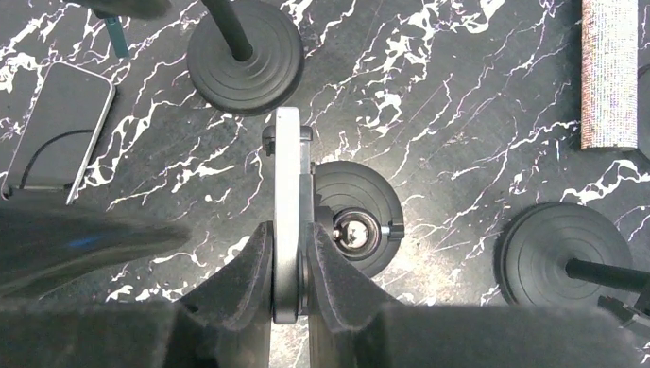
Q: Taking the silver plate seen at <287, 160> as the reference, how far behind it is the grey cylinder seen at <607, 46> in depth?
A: 23.2 centimeters
